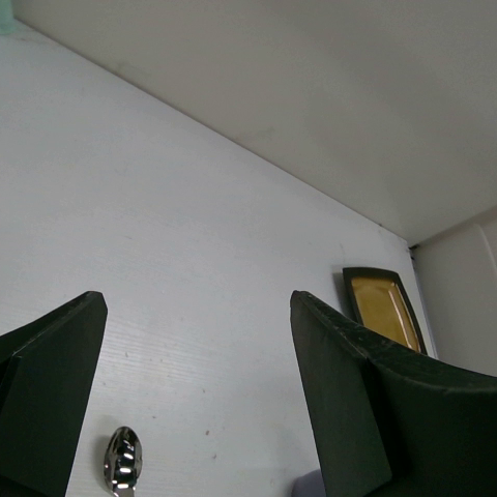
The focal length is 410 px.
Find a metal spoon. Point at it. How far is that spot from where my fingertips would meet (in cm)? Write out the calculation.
Where the fingertips would meet: pixel (195, 298), depth ≈ 14.9 cm
Metal spoon: pixel (123, 450), depth ≈ 37.8 cm
Forward = object depth - fingertip depth = 37.8 - 14.9 = 22.9 cm
Right of the fingertips ≈ -7.6 cm
Down from the fingertips ≈ 16.8 cm
Total distance = √(forward² + right² + down²) = √(22.9² + (-7.6)² + 16.8²) = 29.4 cm
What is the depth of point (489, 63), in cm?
58.1
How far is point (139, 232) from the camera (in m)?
0.520
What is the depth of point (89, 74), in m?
0.586
